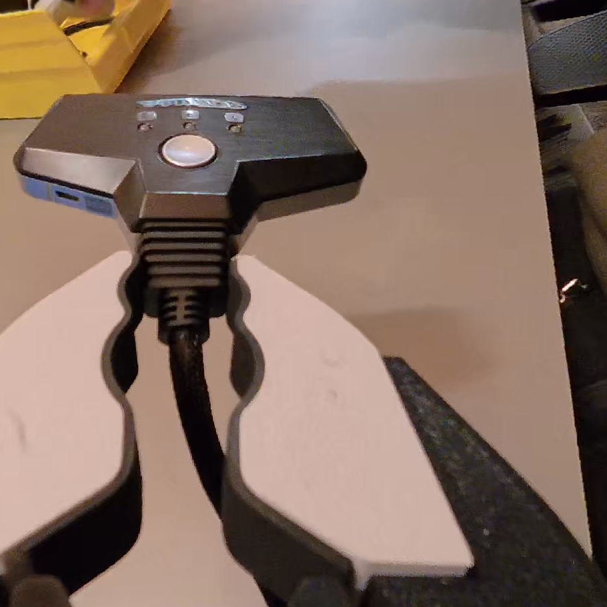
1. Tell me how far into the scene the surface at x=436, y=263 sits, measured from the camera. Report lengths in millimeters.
321 mm.
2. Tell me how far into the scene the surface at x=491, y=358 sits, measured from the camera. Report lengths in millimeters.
285 mm.
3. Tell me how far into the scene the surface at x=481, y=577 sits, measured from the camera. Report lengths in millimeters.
67 mm.
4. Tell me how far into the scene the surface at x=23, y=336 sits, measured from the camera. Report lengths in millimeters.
88 mm.
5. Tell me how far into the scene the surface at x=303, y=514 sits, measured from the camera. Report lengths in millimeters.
69 mm.
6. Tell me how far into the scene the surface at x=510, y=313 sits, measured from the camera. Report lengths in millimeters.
298 mm.
